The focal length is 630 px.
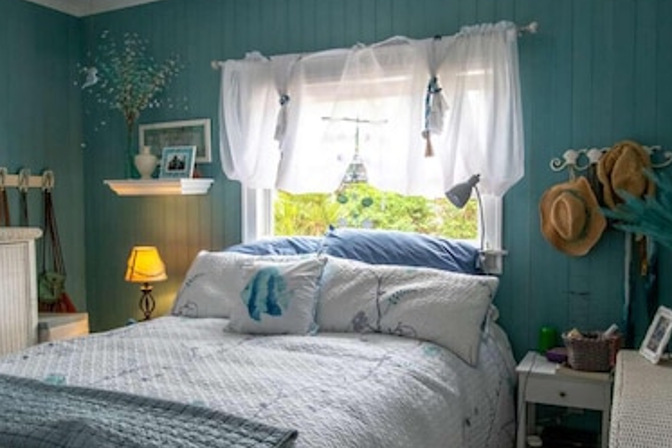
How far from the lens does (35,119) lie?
13.0ft

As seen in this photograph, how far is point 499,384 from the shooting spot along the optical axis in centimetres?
257

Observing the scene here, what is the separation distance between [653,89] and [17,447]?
267 centimetres

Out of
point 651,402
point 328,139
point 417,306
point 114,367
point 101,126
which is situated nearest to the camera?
point 651,402

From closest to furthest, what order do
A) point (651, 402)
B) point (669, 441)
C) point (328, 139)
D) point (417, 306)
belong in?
point (669, 441) < point (651, 402) < point (417, 306) < point (328, 139)

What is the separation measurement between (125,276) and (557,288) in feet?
8.34

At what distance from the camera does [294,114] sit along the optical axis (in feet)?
11.1

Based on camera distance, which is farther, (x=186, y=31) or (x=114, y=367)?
(x=186, y=31)

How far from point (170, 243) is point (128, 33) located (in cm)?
137

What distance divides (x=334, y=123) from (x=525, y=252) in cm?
117

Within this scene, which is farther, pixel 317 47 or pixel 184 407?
pixel 317 47

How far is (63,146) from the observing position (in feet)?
13.6

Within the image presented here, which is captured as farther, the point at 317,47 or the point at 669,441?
the point at 317,47

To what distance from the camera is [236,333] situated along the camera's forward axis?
2.63 m

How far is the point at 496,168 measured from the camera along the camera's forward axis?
113 inches

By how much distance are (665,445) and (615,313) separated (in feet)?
4.69

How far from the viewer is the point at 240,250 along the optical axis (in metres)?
3.18

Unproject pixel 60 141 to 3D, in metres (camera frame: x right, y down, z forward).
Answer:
(-1.78, -0.53, 4.12)

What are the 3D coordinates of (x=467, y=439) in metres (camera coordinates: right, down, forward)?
(0.46, 0.76, 2.16)

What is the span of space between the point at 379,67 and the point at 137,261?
1739 millimetres

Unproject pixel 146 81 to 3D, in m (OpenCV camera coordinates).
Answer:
(-1.16, -0.87, 3.92)

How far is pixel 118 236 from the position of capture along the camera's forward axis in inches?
162

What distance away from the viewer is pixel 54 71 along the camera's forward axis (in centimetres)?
409
